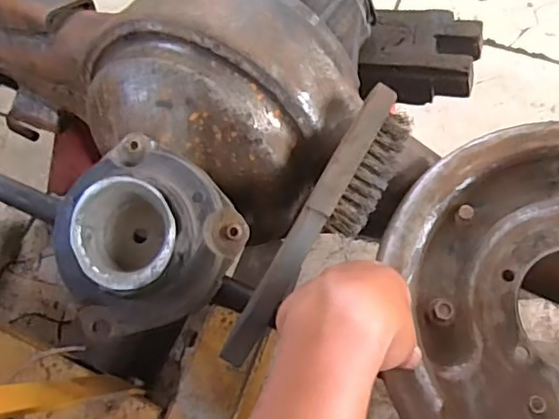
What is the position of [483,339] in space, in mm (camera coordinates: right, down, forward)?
(149, 95, 386)

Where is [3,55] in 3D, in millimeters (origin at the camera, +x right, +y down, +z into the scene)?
(-264, -148, 553)

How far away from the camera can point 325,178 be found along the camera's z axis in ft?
1.341

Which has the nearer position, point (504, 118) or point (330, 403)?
point (330, 403)

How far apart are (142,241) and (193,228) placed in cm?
4.9

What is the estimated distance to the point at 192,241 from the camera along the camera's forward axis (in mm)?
394

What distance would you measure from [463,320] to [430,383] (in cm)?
5.5

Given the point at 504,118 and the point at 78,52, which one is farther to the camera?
the point at 504,118

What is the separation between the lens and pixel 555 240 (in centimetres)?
40.6

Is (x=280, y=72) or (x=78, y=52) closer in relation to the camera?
(x=280, y=72)

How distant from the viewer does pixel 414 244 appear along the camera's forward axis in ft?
1.333

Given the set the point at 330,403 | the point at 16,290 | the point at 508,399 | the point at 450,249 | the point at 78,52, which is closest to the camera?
the point at 330,403

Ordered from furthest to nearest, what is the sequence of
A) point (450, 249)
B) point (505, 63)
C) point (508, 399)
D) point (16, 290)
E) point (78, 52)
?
1. point (505, 63)
2. point (16, 290)
3. point (78, 52)
4. point (450, 249)
5. point (508, 399)

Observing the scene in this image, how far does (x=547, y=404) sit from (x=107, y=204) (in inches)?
13.51

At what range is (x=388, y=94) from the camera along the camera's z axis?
0.422m

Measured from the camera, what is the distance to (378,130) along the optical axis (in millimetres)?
420

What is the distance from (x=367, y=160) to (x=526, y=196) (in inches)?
5.14

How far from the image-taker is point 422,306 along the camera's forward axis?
1.325 ft

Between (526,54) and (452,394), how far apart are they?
70.0 cm

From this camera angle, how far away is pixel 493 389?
371 mm

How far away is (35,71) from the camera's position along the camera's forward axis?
1.774ft

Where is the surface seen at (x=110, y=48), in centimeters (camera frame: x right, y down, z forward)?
(-13.8, -13.3, 46.8)

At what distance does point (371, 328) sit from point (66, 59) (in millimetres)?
388
